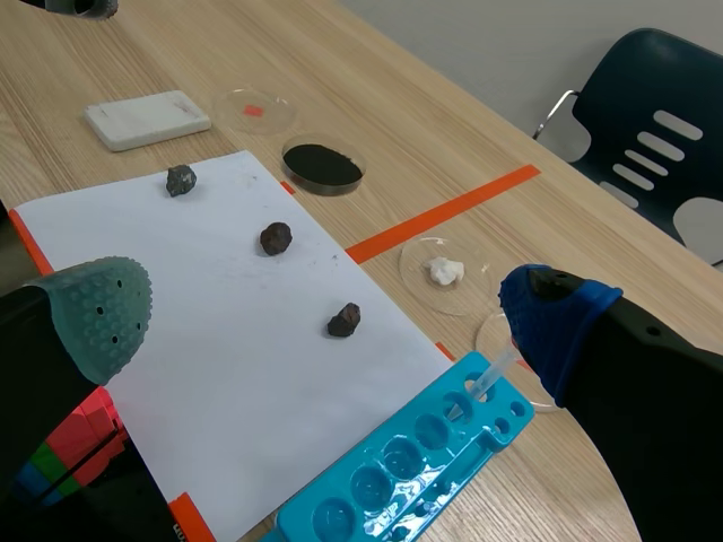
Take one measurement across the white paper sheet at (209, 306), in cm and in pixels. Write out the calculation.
Real size ≈ 21.6 cm
Opposite edges: (108, 389), (315, 221)
Size in the image = √((315 - 108)² + (389 - 221)²) = 267 px
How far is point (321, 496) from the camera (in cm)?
20.5
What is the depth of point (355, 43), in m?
0.70
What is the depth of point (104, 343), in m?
0.09
